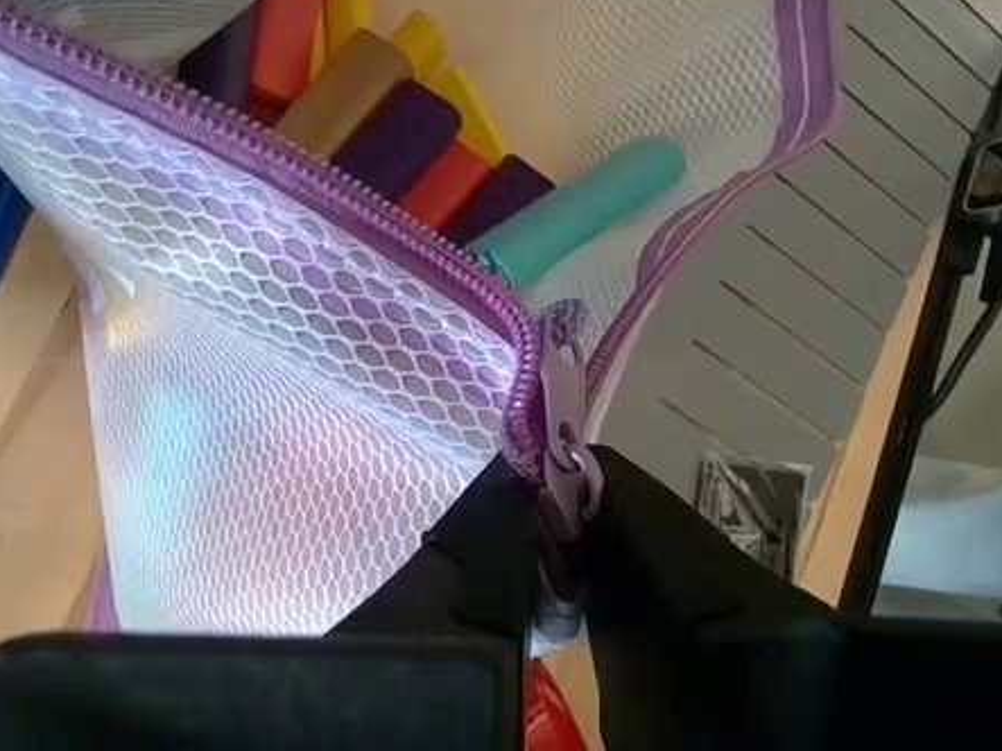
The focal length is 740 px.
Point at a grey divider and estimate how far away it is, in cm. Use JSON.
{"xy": [754, 356], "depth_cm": 34.8}
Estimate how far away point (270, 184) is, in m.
0.112
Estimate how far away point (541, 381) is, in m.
0.103
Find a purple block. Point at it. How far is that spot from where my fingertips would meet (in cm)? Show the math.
Where the fingertips would meet: pixel (540, 478), depth ≈ 11.0 cm
Purple block: pixel (399, 141), depth ≈ 27.9 cm
Forward = object depth − fingertip depth = 27.9 − 11.0 = 16.9 cm
Right of the fingertips ≈ -3.8 cm
Down from the fingertips ≈ -9.9 cm
Total distance = √(forward² + right² + down²) = √(16.9² + (-3.8)² + (-9.9)²) = 20.0 cm
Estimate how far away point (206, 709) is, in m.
0.036
